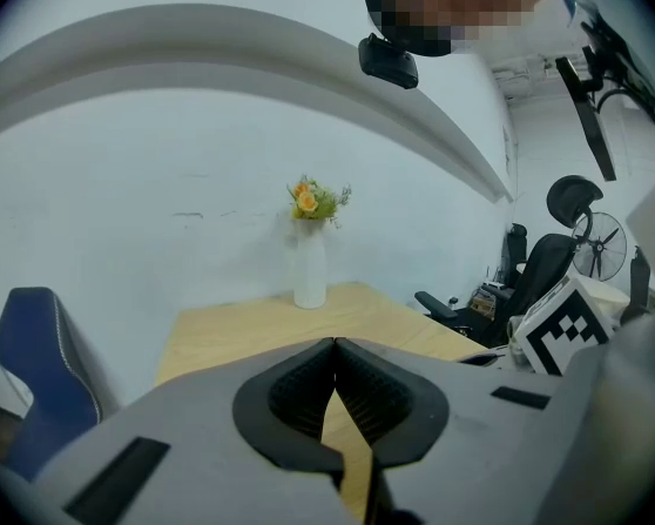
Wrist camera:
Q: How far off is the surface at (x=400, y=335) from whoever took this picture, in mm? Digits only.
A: 385
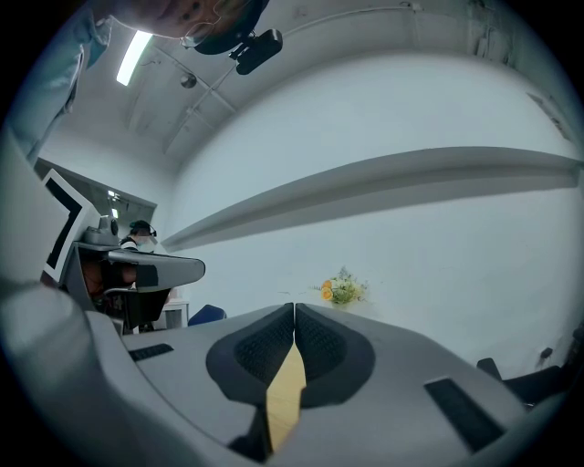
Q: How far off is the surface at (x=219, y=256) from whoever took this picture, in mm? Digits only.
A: 1068
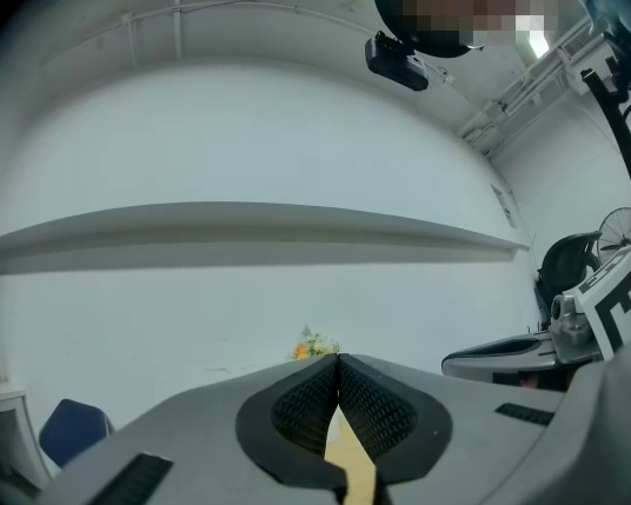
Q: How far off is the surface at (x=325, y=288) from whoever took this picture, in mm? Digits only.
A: 712
